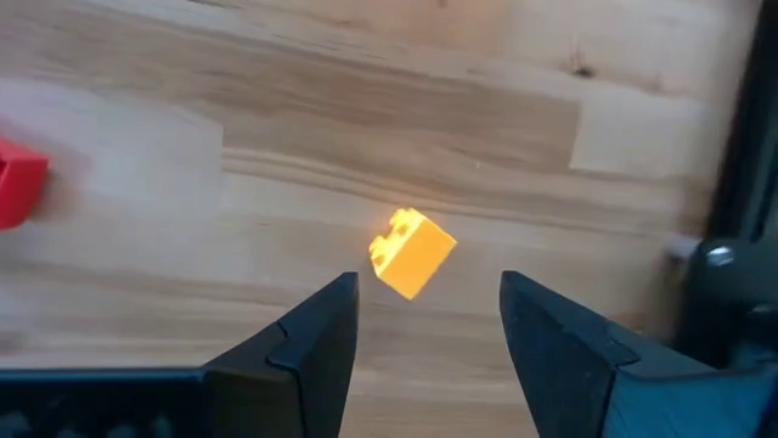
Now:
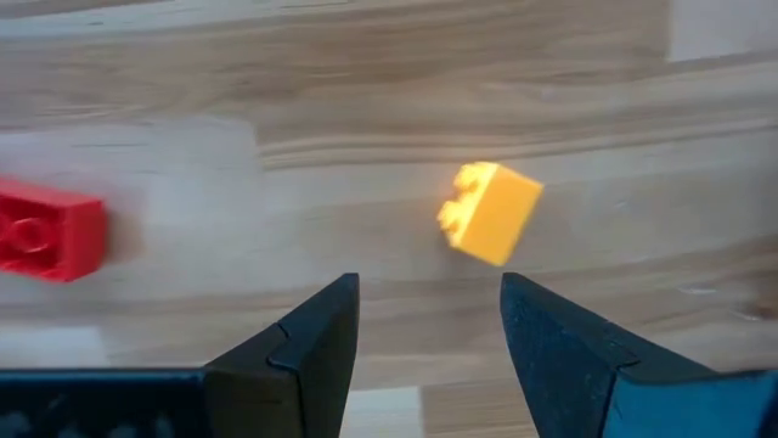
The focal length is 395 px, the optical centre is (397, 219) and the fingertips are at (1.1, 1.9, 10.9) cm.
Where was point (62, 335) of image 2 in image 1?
out of view
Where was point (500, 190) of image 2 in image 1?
[423, 237]
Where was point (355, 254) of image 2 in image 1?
[289, 265]
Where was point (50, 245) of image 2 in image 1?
out of view
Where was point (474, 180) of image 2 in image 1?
[404, 224]
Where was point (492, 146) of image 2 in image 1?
[423, 198]
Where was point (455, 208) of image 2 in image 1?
[384, 243]
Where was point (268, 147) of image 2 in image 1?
[231, 151]
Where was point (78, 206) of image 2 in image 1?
[23, 160]
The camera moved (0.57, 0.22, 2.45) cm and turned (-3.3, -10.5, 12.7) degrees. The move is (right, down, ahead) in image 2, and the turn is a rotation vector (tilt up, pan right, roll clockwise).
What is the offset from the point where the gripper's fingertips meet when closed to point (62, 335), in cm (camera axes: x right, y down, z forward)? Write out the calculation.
Same point in image 1: out of view, so can't triangulate
Estimated depth ≈ 18.5 cm
Right of the camera ≈ -15.9 cm
Down from the camera ≈ 5.5 cm
Offset = (right, down, depth) - fingertips = (-15.9, 5.5, 18.5) - (1.1, 1.9, 10.9) = (-17.0, 3.6, 7.6) cm
Would the fingertips close on that exact spot? no
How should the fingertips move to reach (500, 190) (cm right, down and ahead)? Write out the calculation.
Same point in image 1: (423, 237)
Lens distortion: small
With the camera's turn undone = (423, 237) rotated by (3.3, 10.5, -12.7) degrees = (498, 200)
Parallax in y = 200 - 190 = 10 px
Pixels from centre = 200 - 219 = -19 px
Depth = (focal length × move down - pixels from centre × move ahead) / parallax = (395 × 0.22 - (-19) × 2.45) / 10 = (86.9 - (-46.55)) / 10 = 133.45 / 10 = 13.3 cm
Right of the camera = (x - centre x) × depth / focal length = (500 - 397) × 13.3 / 395 = 3.5 cm
Down from the camera = (y - centre y) × depth / focal length = (190 - 219) × 13.3 / 395 = -1.0 cm
Offset = (right, down, depth) - fingertips = (3.5, -1.0, 13.3) - (1.1, 1.9, 10.9) = (2.4, -2.9, 2.4) cm
Would the fingertips close on that exact spot? no
